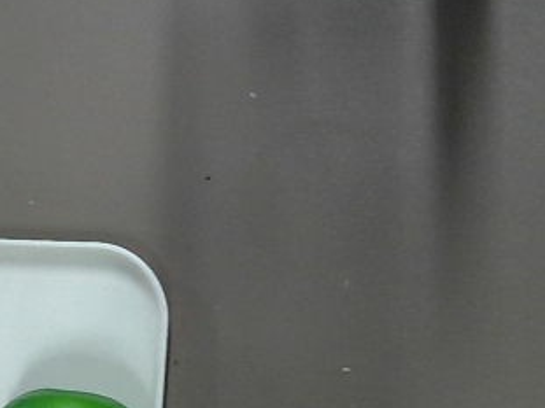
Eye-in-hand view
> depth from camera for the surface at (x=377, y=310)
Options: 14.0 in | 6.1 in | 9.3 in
14.0 in
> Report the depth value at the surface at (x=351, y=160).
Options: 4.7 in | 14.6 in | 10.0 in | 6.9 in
14.6 in
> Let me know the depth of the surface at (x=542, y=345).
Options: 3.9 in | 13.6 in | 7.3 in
13.6 in
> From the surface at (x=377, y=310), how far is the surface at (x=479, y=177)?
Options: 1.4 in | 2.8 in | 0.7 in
2.8 in
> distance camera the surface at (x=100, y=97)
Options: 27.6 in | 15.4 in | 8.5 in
15.4 in
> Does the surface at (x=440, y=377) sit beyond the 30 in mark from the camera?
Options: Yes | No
No
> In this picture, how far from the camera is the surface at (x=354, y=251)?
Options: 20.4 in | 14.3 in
14.3 in
